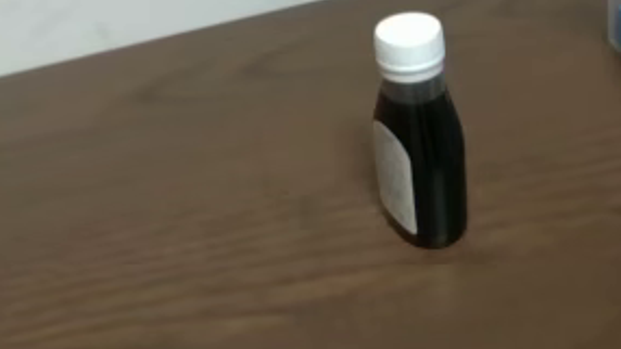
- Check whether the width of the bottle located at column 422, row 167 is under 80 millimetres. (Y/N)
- Y
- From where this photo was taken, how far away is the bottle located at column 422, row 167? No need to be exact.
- 319 millimetres
